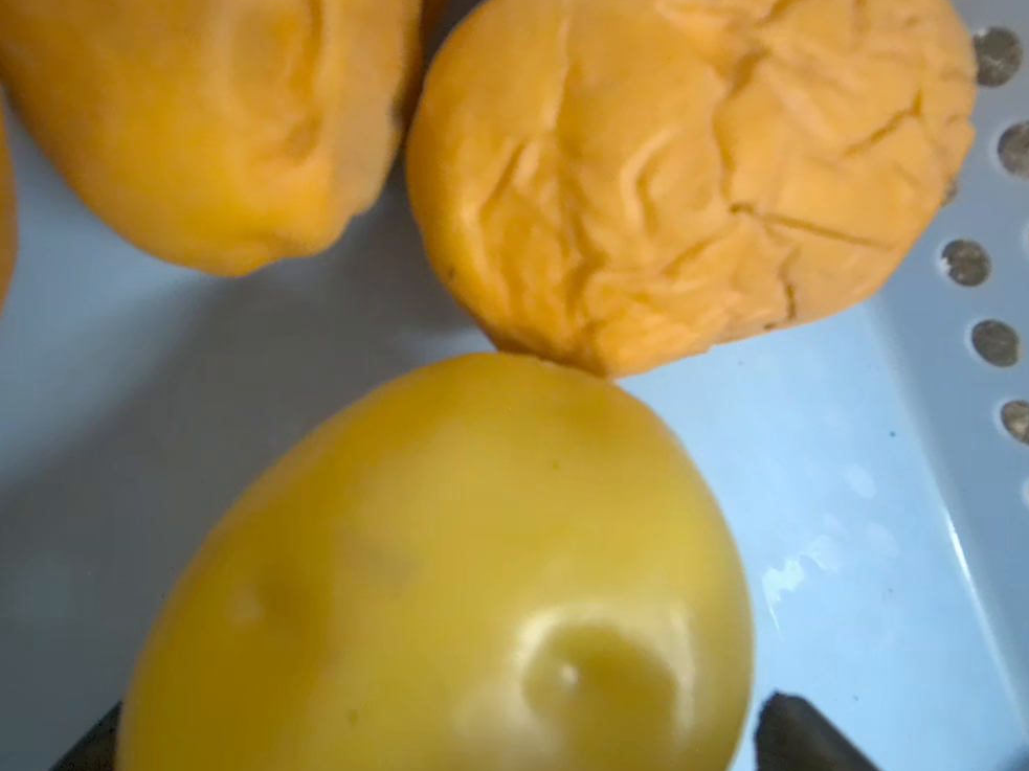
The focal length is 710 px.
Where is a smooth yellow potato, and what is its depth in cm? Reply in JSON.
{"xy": [422, 582], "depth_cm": 6.4}
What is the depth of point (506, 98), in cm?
7.7
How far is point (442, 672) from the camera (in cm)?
6.3
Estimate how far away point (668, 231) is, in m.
0.077
